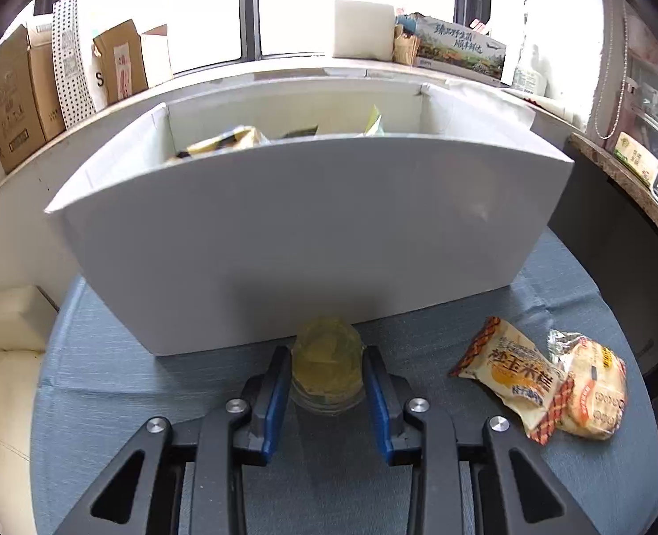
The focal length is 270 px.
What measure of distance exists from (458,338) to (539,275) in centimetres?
13.1

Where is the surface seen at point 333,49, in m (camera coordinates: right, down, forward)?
(0.012, -0.552, 0.524)

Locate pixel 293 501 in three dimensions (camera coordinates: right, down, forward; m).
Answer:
(-0.017, 0.115, 0.097)

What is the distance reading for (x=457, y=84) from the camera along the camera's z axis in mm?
235

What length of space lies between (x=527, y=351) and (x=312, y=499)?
0.15m

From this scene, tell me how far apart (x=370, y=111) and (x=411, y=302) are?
0.21 meters

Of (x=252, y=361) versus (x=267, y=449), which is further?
(x=252, y=361)

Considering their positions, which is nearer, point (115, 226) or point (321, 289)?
point (115, 226)

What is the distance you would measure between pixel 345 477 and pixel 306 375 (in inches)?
2.35

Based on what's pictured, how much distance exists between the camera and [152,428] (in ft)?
0.19

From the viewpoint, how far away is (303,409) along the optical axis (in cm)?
13.3

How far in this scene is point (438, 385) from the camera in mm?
141

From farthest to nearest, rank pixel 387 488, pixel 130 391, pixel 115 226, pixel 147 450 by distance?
pixel 130 391
pixel 387 488
pixel 115 226
pixel 147 450

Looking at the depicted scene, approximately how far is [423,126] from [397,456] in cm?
31.9

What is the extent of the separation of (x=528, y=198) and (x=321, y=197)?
0.400 ft

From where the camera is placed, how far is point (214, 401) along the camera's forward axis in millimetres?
133

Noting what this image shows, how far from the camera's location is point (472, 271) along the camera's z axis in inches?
6.35

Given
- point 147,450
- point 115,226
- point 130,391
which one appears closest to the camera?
point 147,450

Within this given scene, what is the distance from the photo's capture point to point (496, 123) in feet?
0.56

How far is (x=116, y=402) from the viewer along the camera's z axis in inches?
4.79

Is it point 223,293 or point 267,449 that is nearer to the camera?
point 267,449

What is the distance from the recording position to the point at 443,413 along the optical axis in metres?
0.07

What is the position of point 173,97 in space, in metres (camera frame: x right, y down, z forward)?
(-0.194, -0.217, 0.251)
